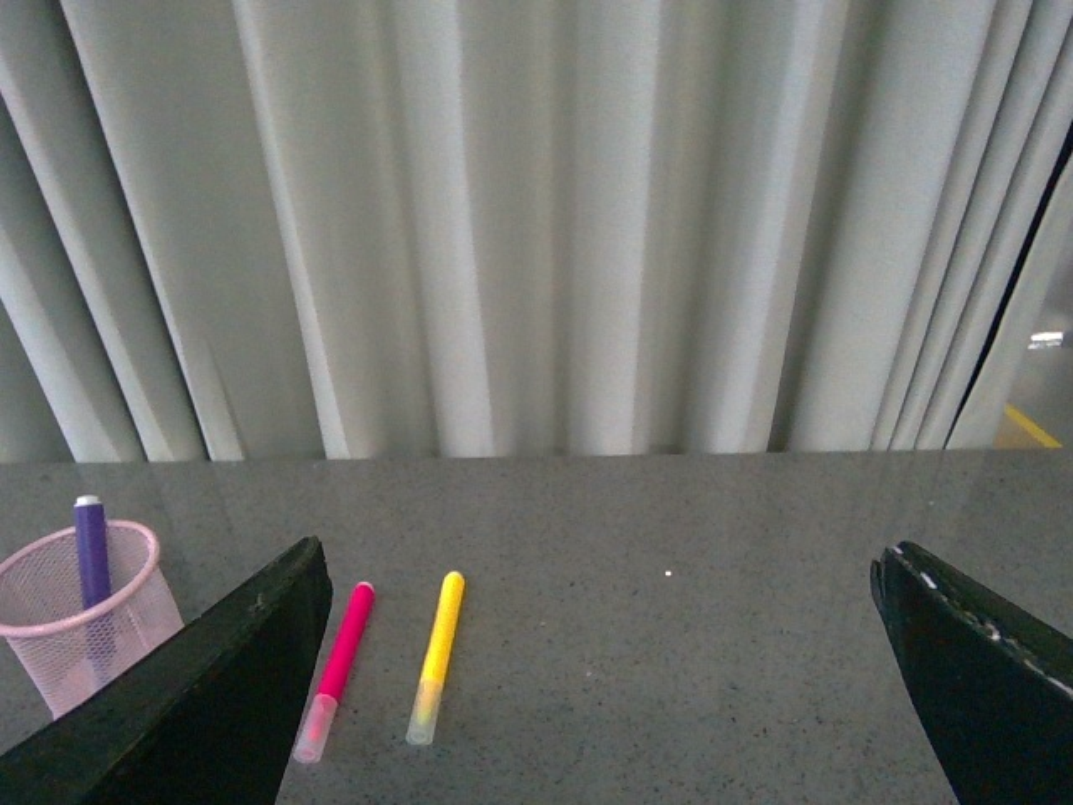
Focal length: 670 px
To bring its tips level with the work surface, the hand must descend 11.3in.
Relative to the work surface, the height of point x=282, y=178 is 10.8in.
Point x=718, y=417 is 1.3in above the work surface.
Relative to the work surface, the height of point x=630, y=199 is 9.9in.
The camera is 13.9in above the work surface.
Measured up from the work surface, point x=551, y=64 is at 13.7in.
